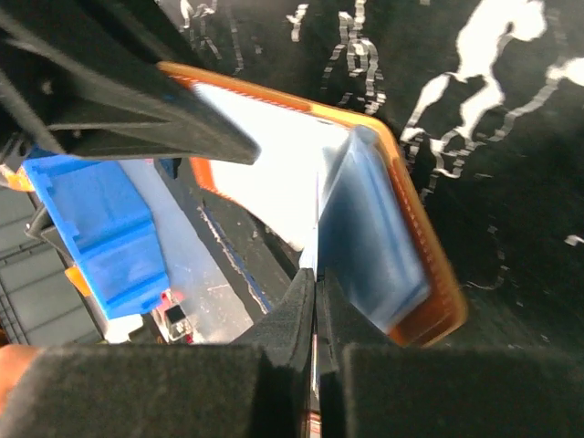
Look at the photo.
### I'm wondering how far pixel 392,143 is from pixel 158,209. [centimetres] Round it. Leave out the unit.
44

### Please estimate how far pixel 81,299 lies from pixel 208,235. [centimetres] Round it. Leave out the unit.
205

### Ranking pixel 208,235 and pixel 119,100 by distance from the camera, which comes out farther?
pixel 208,235

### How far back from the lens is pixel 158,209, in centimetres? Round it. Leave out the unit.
53

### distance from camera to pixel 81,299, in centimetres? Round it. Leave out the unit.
212

